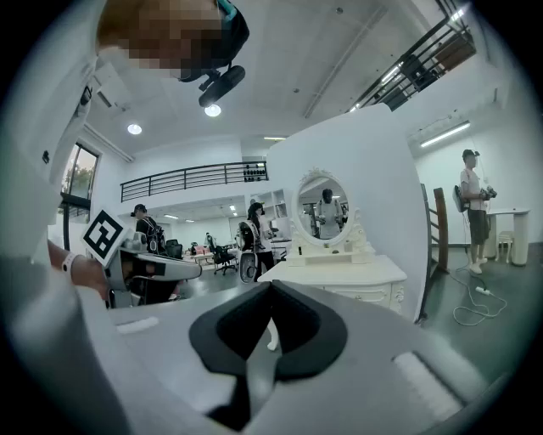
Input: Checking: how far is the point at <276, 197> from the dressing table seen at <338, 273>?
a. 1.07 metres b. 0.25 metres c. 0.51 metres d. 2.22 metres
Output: d.
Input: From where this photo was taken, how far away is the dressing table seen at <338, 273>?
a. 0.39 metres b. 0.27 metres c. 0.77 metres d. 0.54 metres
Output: c.
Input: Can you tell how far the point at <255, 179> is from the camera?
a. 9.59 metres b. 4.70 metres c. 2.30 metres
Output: b.
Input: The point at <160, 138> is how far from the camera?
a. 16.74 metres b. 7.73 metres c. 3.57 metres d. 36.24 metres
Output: c.
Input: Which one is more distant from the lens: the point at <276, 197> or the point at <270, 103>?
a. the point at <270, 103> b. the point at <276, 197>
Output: a.
